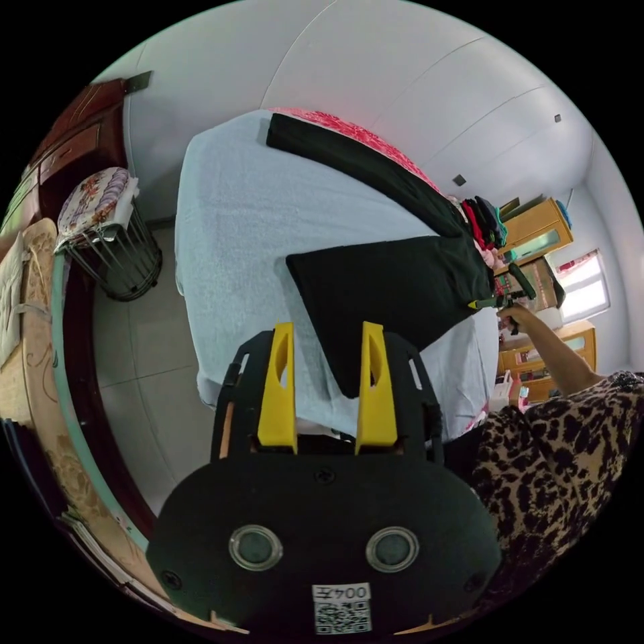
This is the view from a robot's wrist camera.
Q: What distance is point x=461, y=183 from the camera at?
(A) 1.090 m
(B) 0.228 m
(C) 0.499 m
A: (A) 1.090 m
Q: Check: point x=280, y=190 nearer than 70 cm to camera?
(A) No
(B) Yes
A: (B) Yes
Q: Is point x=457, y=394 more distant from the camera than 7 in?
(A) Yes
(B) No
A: (A) Yes
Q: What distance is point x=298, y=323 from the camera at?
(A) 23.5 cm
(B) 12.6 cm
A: (A) 23.5 cm
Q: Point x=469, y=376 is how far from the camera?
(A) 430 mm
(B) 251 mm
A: (A) 430 mm
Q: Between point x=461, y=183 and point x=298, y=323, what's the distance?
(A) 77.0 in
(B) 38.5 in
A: (A) 77.0 in
